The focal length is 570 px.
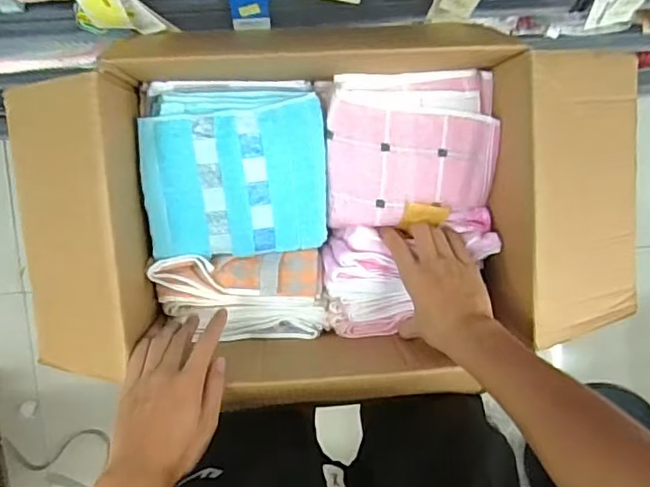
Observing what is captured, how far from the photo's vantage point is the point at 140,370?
0.53 meters

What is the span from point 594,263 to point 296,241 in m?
0.32

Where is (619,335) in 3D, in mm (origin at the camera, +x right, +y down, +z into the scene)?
(741, 231, 1432)

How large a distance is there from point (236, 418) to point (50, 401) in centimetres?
91.3

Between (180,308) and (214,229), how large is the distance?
0.332 feet

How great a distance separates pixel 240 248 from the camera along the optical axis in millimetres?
637

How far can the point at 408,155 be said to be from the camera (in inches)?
25.34

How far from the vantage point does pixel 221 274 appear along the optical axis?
0.64 metres

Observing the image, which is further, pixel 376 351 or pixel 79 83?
pixel 376 351

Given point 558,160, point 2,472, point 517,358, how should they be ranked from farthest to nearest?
1. point 2,472
2. point 558,160
3. point 517,358

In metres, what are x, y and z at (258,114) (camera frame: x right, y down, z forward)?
(-0.071, -0.138, 0.608)

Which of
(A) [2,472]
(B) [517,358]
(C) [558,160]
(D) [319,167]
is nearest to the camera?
(B) [517,358]

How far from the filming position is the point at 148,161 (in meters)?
0.60

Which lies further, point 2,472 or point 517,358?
point 2,472

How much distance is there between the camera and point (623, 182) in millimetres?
609

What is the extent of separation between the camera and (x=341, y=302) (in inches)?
26.21

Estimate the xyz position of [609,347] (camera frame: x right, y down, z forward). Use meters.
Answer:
(0.720, 0.263, 1.442)

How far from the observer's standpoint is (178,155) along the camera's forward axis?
1.975 feet

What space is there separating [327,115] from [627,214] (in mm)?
342

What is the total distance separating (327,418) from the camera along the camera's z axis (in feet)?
2.87

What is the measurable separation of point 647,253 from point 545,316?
3.831 ft

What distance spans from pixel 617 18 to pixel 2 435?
56.83 inches

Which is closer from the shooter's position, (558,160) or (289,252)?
(558,160)
